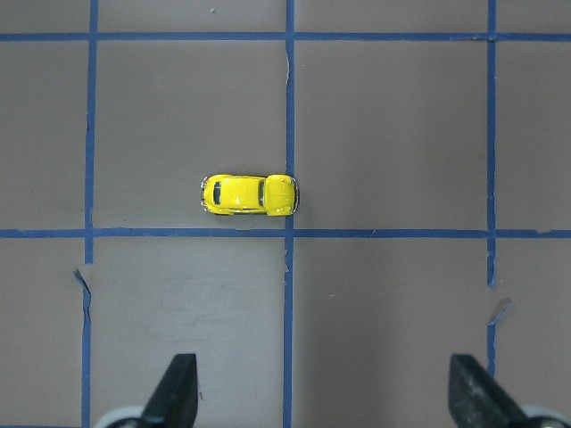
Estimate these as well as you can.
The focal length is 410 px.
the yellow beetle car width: 4 centimetres.
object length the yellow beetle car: 11 centimetres.
